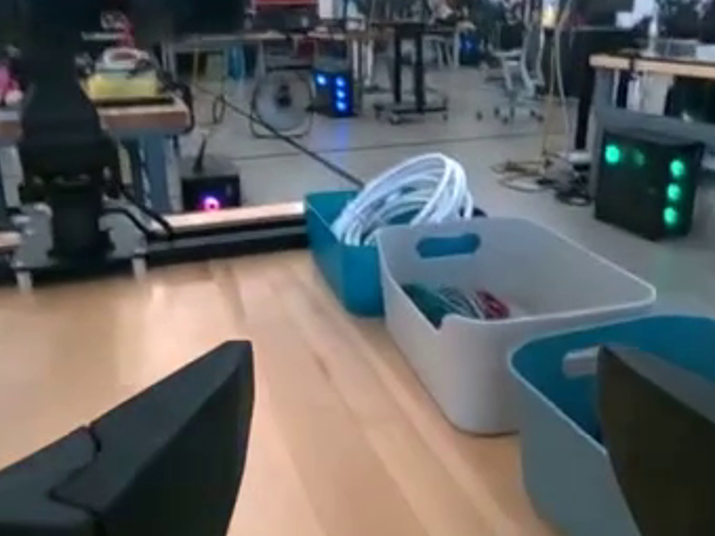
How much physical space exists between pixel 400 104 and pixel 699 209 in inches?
97.97

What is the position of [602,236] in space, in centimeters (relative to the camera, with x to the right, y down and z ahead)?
(125.2, -16.3, 347.0)

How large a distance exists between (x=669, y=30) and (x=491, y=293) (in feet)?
12.911

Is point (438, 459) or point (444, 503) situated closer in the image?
point (444, 503)

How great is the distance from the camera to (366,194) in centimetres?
64.1

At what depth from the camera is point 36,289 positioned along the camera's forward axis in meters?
0.664

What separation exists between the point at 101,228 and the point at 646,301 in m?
0.521

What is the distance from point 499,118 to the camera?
5593 mm

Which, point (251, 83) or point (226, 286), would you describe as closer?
point (226, 286)

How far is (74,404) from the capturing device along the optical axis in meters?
0.464

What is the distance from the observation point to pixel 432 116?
221.54 inches

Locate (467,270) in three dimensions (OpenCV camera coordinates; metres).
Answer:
(0.094, 0.001, 0.583)

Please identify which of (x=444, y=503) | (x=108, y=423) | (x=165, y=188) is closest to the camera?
(x=108, y=423)

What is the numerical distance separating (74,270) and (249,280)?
0.173 metres

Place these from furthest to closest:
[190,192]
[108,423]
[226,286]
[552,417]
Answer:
[190,192], [226,286], [552,417], [108,423]

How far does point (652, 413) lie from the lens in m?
0.089

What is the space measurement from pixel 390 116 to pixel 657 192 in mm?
2638

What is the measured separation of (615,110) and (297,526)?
395.6 cm

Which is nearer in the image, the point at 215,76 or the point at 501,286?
the point at 501,286

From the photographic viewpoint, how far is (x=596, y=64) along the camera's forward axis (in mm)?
3888

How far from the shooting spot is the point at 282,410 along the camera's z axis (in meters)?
0.454

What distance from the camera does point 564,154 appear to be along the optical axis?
4.762 m

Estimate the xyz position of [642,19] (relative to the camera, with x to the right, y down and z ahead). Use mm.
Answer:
(1690, -1473, 3984)
